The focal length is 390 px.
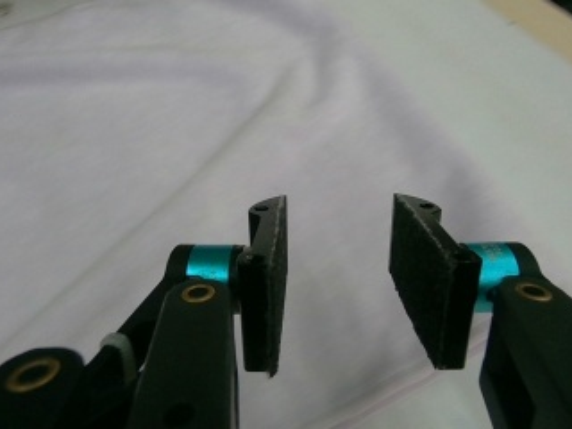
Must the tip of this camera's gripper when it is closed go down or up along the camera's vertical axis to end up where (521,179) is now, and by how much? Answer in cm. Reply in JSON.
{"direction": "up", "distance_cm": 2.5}

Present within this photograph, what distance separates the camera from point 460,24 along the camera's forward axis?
0.28 metres

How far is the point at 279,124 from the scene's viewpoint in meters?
0.23

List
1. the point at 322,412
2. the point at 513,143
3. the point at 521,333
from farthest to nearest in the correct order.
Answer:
the point at 513,143 → the point at 322,412 → the point at 521,333

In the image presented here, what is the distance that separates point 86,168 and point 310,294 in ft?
0.49

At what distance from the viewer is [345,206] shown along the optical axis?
0.20m

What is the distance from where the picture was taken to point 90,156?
0.23 m

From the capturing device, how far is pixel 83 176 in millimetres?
222

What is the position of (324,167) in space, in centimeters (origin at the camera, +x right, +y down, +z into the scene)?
(2.1, -2.6, 21.1)

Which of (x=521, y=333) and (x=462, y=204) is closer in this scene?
(x=521, y=333)

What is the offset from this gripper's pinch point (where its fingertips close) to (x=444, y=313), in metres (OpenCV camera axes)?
(0.018, 0.013, -0.038)

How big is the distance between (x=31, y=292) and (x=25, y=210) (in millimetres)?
51

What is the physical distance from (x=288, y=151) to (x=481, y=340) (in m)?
0.13

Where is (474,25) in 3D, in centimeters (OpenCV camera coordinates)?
(13.7, -13.7, 27.5)

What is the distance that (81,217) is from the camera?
0.21 m

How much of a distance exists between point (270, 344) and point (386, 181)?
0.472ft

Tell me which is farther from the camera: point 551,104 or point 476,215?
point 551,104

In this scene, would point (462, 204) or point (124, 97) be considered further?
point (124, 97)

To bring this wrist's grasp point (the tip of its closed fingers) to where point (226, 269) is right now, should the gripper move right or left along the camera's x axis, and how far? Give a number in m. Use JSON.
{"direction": "left", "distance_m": 0.025}

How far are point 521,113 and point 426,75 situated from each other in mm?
62

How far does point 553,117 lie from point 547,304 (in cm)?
21.1

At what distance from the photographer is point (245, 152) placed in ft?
0.72

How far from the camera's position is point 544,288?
0.07 m

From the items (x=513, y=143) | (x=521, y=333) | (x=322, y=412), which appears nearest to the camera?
(x=521, y=333)

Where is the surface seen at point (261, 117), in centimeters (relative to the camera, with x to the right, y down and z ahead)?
(-1.4, -5.9, 23.6)

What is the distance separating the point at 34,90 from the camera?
0.27 m

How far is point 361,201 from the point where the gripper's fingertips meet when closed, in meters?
0.09
